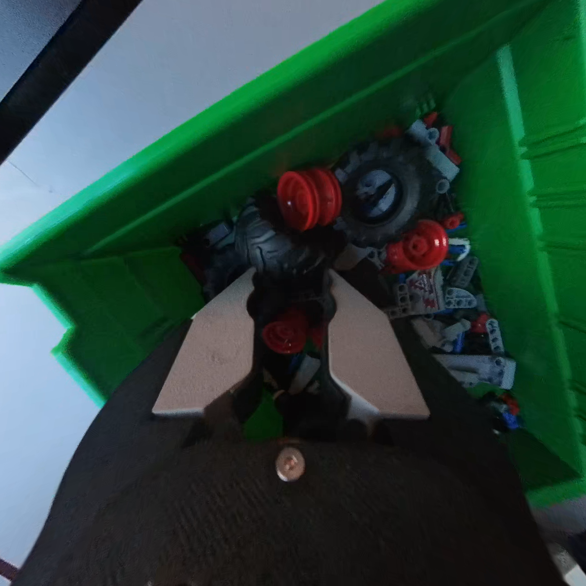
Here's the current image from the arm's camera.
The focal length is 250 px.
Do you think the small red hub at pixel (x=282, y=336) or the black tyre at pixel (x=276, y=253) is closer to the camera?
The black tyre
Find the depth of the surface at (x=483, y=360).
18 centimeters
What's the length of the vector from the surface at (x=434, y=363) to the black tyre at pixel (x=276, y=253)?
8 centimeters
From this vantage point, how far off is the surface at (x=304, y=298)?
17 centimeters
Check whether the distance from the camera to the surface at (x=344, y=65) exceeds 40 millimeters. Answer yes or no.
Yes
